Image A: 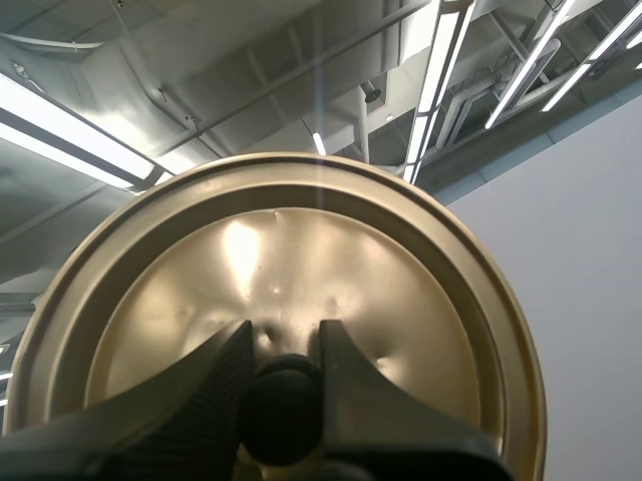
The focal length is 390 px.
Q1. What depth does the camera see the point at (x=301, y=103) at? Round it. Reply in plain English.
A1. It's 1.9 m away.

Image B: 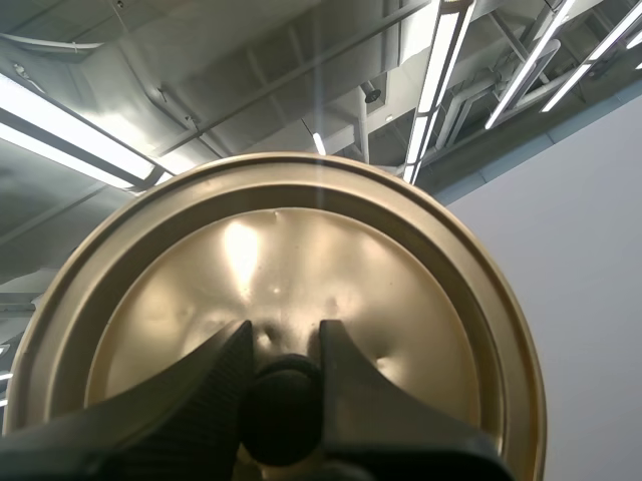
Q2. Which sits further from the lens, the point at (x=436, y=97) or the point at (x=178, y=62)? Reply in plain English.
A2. The point at (x=436, y=97), I'd say.

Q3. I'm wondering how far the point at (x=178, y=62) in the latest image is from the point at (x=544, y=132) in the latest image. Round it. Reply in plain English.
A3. I get 3.3 m.

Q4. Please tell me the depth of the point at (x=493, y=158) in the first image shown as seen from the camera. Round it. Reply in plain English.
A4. Close to 3.6 m.

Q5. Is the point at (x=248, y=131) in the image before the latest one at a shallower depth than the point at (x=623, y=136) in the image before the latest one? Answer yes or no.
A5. No.

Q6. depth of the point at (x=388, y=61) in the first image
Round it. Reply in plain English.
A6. Its depth is about 1.9 m.

